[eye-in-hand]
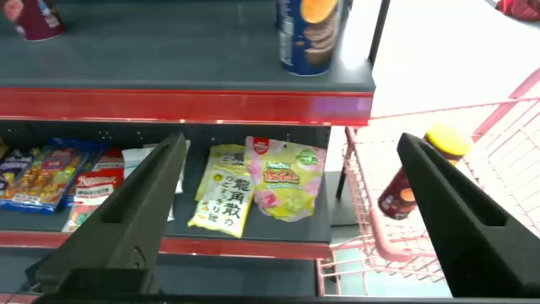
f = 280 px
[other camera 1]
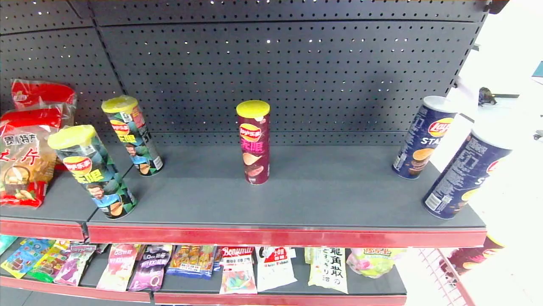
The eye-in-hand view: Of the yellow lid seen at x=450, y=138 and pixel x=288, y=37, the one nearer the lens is pixel x=288, y=37.
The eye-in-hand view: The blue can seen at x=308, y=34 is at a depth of 296 millimeters.
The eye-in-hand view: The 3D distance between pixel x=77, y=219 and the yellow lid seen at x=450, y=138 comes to 805 millimeters.
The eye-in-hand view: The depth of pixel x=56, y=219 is 685 millimeters.
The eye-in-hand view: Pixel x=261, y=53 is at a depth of 381 millimeters.
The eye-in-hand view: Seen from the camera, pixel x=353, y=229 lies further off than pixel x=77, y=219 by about 526 millimeters.
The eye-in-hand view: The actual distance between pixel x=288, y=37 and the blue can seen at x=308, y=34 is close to 25 millimeters.
